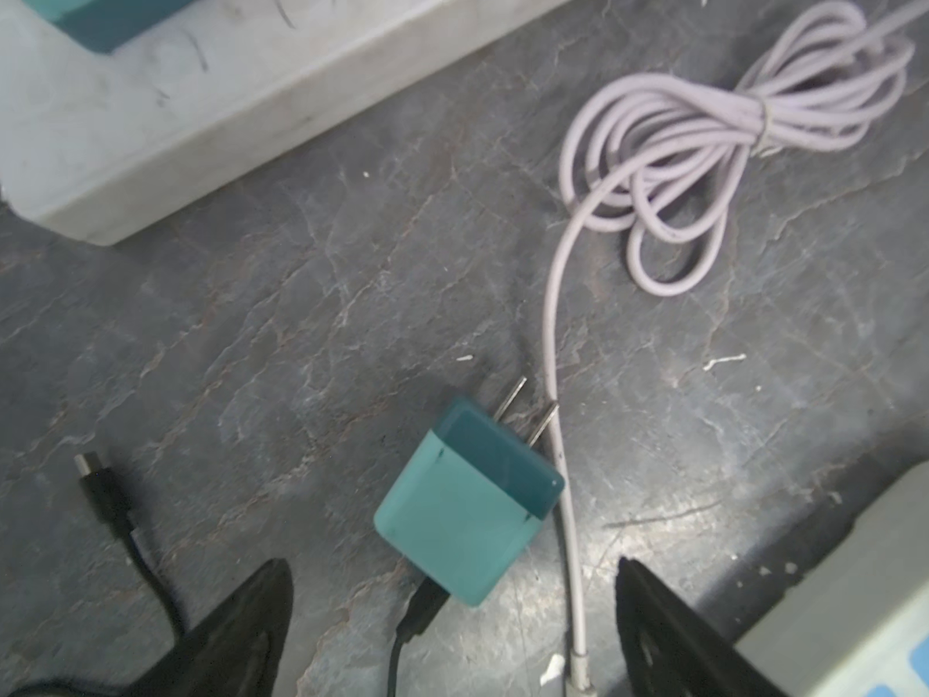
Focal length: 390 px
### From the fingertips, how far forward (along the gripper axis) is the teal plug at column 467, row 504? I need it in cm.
2.0 cm

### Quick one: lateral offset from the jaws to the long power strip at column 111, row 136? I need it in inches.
Left: 3.8 in

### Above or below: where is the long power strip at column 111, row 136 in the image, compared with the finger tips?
Above

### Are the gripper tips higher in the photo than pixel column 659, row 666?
Yes

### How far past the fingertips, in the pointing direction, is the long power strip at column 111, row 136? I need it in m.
0.067 m

